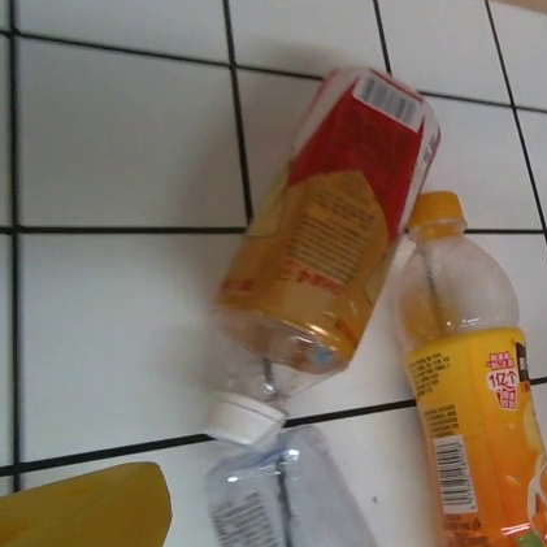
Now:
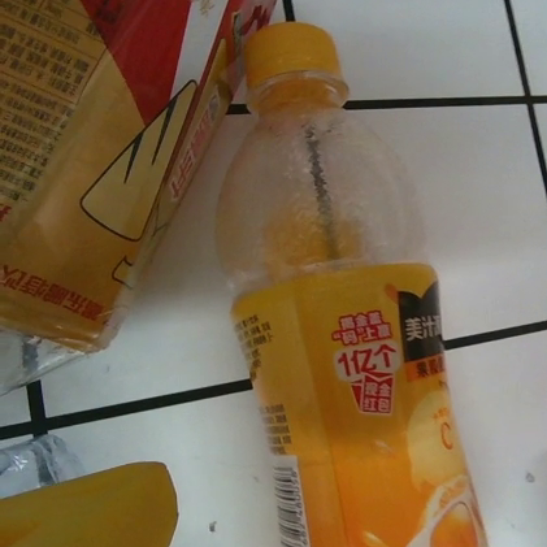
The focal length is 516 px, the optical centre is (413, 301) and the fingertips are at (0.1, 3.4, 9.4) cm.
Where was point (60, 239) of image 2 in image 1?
[355, 306]
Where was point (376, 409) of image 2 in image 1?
[508, 406]
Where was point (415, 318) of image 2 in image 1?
[522, 358]
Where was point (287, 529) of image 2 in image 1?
[453, 481]
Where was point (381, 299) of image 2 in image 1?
[509, 345]
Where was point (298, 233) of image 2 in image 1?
[459, 308]
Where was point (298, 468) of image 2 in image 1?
[463, 441]
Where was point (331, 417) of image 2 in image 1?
[485, 410]
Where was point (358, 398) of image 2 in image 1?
[499, 400]
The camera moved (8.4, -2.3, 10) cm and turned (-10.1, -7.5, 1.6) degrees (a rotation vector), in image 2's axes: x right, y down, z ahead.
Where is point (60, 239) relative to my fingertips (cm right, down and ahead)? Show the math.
In image 1: (355, 306)
Lens distortion: small
Without the rotation = (355, 306) rotated by (10.1, 7.5, -1.6) degrees = (422, 215)
Shift in x = 422 − 60 = 362 px
Pixels from centre = 422 − 413 = 9 px
Depth = (focal length × move right − pixels from centre × move ahead) / shift = (516 × 8.4 − 9 × 10) / 362 = (4334.4 − 90) / 362 = 4244.4 / 362 = 11.7 cm
Right of the camera = (x − centre x) × depth / focal length = (60 − 413) × 11.7 / 516 = -8.0 cm
Down from the camera = (y − centre y) × depth / focal length = (239 − 301) × 11.7 / 516 = -1.4 cm
Offset = (right, down, depth) − fingertips = (-8.0, -1.4, 11.7) − (0.1, 3.4, 9.4) = (-8.1, -4.8, 2.3) cm
Between the fingers? no
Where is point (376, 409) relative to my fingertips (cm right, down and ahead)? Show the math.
In image 1: (508, 406)
Lens distortion: small
Without the rotation = (508, 406) rotated by (10.1, 7.5, -1.6) degrees = (579, 312)
Shift in x = 579 − 376 = 203 px
Pixels from centre = 579 − 413 = 166 px
Depth = (focal length × move right − pixels from centre × move ahead) / shift = (516 × 8.4 − 166 × 10) / 203 = (4334.4 − 1660) / 203 = 2674.4 / 203 = 13.2 cm
Right of the camera = (x − centre x) × depth / focal length = (376 − 413) × 13.2 / 516 = -0.9 cm
Down from the camera = (y − centre y) × depth / focal length = (409 − 301) × 13.2 / 516 = 2.8 cm
Offset = (right, down, depth) − fingertips = (-0.9, 2.8, 13.2) − (0.1, 3.4, 9.4) = (-1.0, -0.6, 3.8) cm
Between the fingers? no
